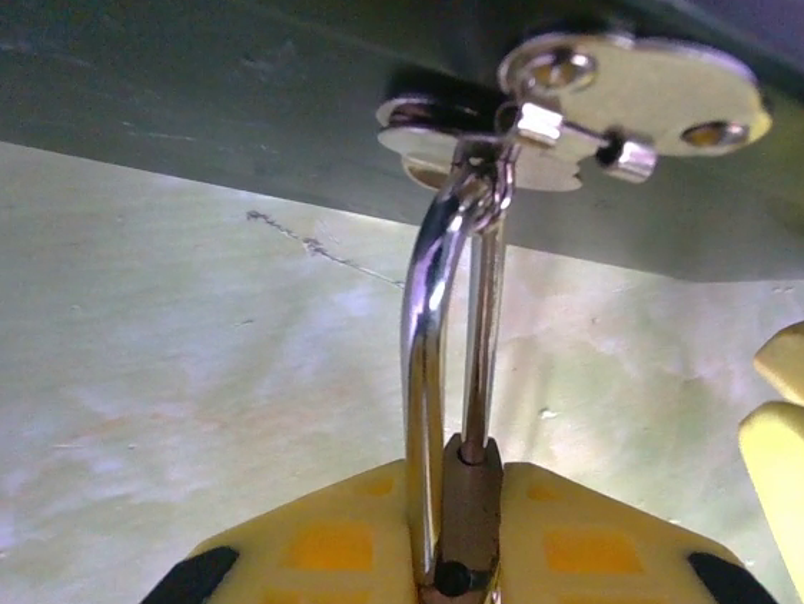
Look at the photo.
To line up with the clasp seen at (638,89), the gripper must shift right.
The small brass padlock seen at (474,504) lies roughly 1.7 cm from the fingertips.
